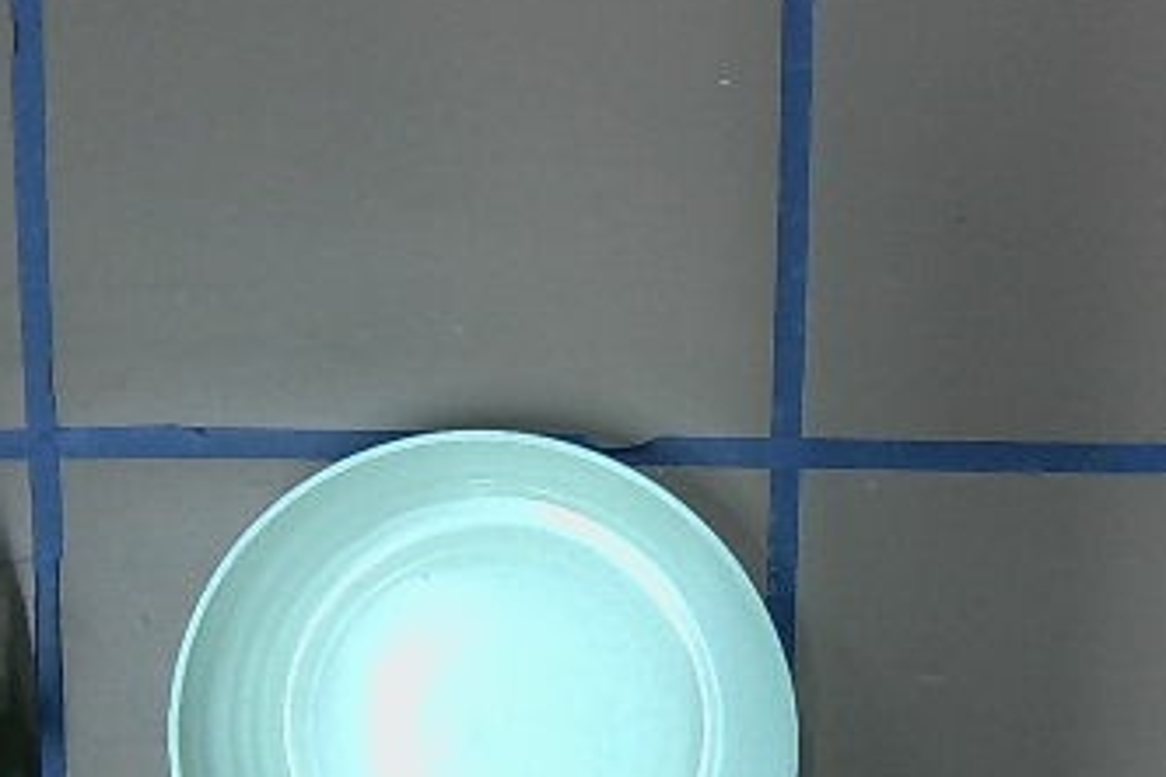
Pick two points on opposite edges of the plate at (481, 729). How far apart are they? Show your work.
Physical size ≈ 19.6 cm
Edges: (169, 738), (796, 738)
Size in pixels = 796 − 169 = 627 px
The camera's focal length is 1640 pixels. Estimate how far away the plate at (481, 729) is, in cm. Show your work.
Depth = focal length × physical size / size in pixels = 1640 × 19.6 / 627 = 51.3 cm
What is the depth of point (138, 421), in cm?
52.2
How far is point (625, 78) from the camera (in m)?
0.51
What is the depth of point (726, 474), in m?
0.53
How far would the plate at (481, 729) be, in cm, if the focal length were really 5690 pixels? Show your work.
Depth = focal length × physical size / size in pixels = 5690 × 19.6 / 627 = 177.9 cm
